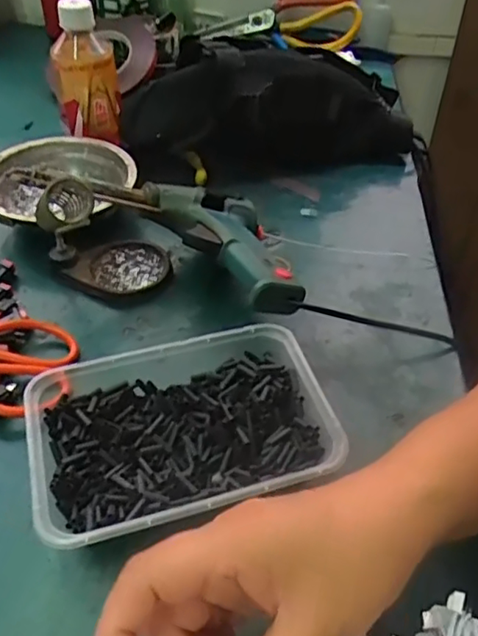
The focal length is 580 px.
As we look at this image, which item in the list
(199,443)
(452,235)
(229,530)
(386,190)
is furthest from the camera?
(452,235)

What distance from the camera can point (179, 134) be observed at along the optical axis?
1.747ft

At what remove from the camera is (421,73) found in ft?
2.375

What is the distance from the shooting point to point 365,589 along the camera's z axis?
21.9cm

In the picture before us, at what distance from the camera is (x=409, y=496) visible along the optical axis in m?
0.234

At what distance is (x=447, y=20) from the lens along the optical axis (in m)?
0.608

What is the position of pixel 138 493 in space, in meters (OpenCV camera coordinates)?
(-0.053, 0.094, 0.314)

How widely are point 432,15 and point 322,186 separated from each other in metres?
0.239

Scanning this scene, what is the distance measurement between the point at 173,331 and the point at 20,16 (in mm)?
629

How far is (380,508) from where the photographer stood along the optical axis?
0.232m

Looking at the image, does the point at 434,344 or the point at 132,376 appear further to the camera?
the point at 434,344

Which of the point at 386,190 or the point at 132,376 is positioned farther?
the point at 386,190

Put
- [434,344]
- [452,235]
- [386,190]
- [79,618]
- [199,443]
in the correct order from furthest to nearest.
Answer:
[452,235], [386,190], [434,344], [199,443], [79,618]

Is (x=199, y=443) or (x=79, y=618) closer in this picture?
(x=79, y=618)

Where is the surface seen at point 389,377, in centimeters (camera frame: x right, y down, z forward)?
(10.4, 4.1, 40.3)

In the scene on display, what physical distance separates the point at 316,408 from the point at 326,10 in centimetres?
49.3

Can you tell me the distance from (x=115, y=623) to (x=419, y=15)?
63.1 centimetres

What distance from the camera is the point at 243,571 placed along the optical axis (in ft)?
0.695

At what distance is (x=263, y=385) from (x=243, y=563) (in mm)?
157

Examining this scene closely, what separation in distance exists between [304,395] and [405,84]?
0.564 meters

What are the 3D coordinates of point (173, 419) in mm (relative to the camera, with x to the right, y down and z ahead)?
(-40, 62, 358)

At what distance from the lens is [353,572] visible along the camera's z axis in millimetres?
218

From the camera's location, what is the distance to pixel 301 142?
568 mm
